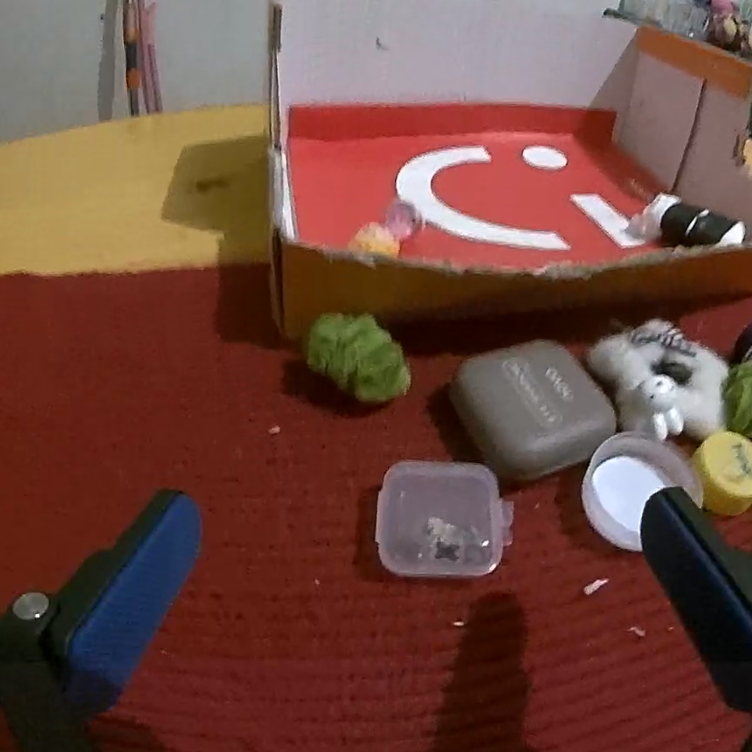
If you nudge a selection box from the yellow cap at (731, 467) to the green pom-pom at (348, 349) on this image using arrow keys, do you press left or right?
left
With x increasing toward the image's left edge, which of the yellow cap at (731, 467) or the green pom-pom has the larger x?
the green pom-pom
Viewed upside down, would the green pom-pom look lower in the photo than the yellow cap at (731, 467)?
yes
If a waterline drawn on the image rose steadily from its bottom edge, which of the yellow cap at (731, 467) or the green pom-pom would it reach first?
the yellow cap
